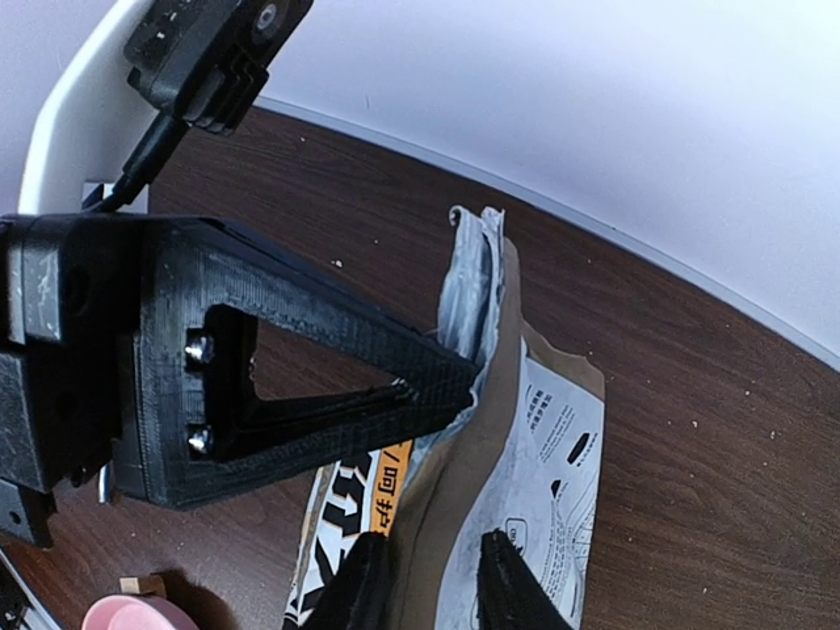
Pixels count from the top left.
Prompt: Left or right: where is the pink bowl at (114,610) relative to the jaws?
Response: left

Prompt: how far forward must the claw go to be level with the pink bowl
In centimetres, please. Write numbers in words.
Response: eight centimetres

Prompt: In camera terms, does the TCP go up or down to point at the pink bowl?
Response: down

